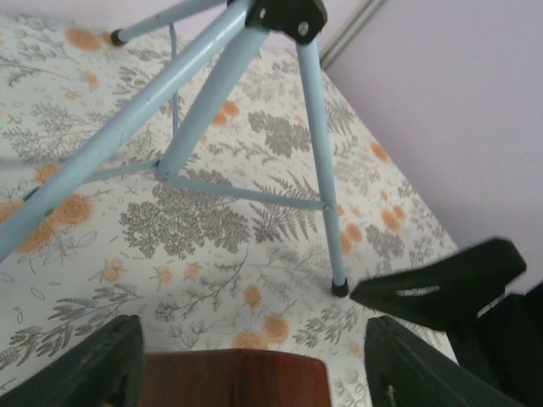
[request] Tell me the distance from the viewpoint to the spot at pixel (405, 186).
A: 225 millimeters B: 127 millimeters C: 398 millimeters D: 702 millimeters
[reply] D
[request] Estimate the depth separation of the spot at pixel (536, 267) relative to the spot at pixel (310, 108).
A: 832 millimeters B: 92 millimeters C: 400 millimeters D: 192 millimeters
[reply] C
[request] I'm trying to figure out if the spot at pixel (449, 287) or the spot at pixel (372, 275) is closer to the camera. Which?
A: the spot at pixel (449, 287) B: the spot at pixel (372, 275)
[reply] A
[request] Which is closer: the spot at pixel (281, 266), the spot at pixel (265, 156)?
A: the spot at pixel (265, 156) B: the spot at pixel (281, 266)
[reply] B
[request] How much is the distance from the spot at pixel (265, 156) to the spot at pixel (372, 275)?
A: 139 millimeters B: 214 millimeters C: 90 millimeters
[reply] B
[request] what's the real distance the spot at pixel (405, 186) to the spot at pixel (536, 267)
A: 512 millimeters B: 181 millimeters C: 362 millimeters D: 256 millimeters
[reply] D
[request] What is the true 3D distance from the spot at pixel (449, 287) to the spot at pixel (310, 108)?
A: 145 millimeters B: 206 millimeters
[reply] A
